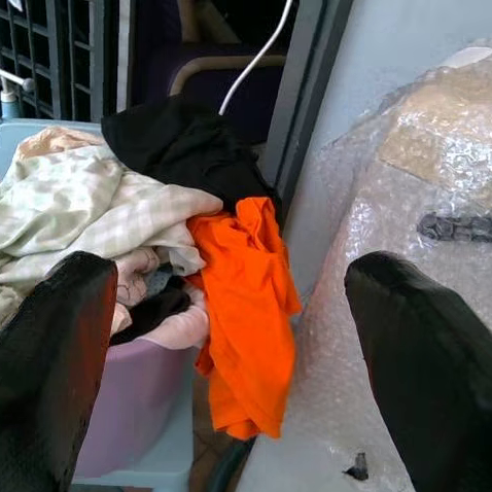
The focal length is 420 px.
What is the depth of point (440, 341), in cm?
6.7
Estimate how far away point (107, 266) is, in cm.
9.6
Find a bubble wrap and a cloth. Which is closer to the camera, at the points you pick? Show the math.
Bubble wrap: pixel (445, 148), depth ≈ 27.8 cm
Cloth: pixel (246, 359), depth ≈ 35.2 cm
Compare the depths: 27.8 < 35.2
Closer to the camera: bubble wrap
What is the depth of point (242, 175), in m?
0.462
